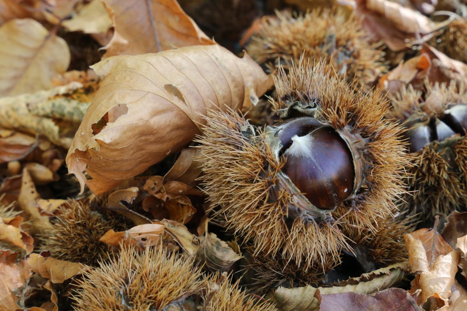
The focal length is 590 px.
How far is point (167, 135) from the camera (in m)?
0.206
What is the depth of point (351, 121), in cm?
19.6
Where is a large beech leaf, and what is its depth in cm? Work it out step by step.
Pixel: (156, 109)
Edge pixels: (66, 162), (247, 56)
Apparent span = sqrt((247 - 66)^2 + (162 - 56)^2) = 210 px
Physical span ≈ 7.2 cm
Distance from the camera = focal length * physical span / apparent span = 590 * 7.2 / 210 = 20.2 cm
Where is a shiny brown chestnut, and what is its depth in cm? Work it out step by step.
Pixel: (318, 161)
Edge pixels: (294, 119), (341, 201)
Apparent span = sqrt((341 - 294)^2 + (201 - 119)^2) = 95 px
Physical span ≈ 3.1 cm
Distance from the camera = focal length * physical span / apparent span = 590 * 3.1 / 95 = 19.3 cm
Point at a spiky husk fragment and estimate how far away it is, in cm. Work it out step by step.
Pixel: (263, 168)
Edge pixels: (212, 204), (399, 127)
Apparent span = sqrt((399 - 212)^2 + (204 - 127)^2) = 202 px
Physical span ≈ 6.6 cm
Distance from the camera = focal length * physical span / apparent span = 590 * 6.6 / 202 = 19.3 cm
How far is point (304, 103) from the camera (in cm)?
20.1
